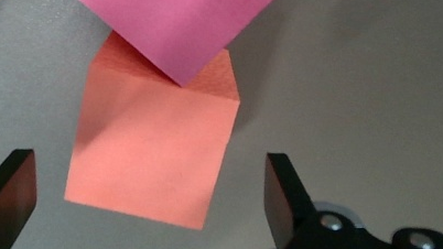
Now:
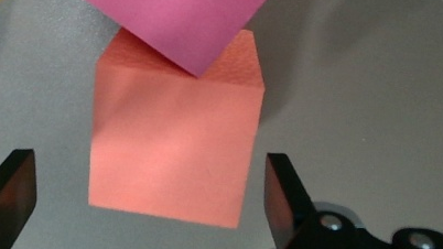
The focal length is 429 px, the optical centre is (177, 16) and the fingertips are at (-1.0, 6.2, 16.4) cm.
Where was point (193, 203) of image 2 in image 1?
[164, 204]
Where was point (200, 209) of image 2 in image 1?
[169, 210]
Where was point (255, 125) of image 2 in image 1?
[228, 133]
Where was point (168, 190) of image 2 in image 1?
[142, 190]
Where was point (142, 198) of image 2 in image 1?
[117, 197]
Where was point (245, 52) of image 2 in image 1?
[222, 68]
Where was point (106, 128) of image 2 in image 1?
[90, 130]
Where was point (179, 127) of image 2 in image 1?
[159, 131]
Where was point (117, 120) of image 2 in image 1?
[102, 123]
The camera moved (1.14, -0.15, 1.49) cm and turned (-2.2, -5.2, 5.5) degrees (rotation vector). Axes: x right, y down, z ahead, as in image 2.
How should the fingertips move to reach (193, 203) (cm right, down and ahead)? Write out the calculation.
Match in image 1: (164, 204)
Lens distortion: small
Without the rotation = (164, 204) rotated by (2.2, 5.2, -5.5) degrees = (220, 184)
Parallax in x = 220 - 193 = 27 px
Pixels from centre = 220 - 177 = 43 px
Depth = (focal length * move right - pixels from centre * move ahead) / parallax = (429 * 1.14 - 43 * 1.49) / 27 = (489.06 - 64.07) / 27 = 424.99 / 27 = 15.7 cm
Right of the camera = (x - centre x) * depth / focal length = (193 - 177) * 15.7 / 429 = 0.6 cm
Down from the camera = (y - centre y) * depth / focal length = (203 - 16) * 15.7 / 429 = 6.8 cm
Offset = (right, down, depth) - fingertips = (0.6, 6.8, 15.7) - (-1.0, 6.2, 16.4) = (1.6, 0.6, -0.7) cm
Would the fingertips close on that exact spot? yes
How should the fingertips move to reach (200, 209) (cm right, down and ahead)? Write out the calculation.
Match in image 1: (169, 210)
Lens distortion: small
Without the rotation = (169, 210) rotated by (2.2, 5.2, -5.5) degrees = (225, 189)
Parallax in x = 225 - 200 = 25 px
Pixels from centre = 225 - 177 = 48 px
Depth = (focal length * move right - pixels from centre * move ahead) / parallax = (429 * 1.14 - 48 * 1.49) / 25 = (489.06 - 71.52) / 25 = 417.54 / 25 = 16.7 cm
Right of the camera = (x - centre x) * depth / focal length = (200 - 177) * 16.7 / 429 = 0.9 cm
Down from the camera = (y - centre y) * depth / focal length = (209 - 16) * 16.7 / 429 = 7.5 cm
Offset = (right, down, depth) - fingertips = (0.9, 7.5, 16.7) - (-1.0, 6.2, 16.4) = (1.9, 1.3, 0.3) cm
Would the fingertips close on that exact spot? maybe
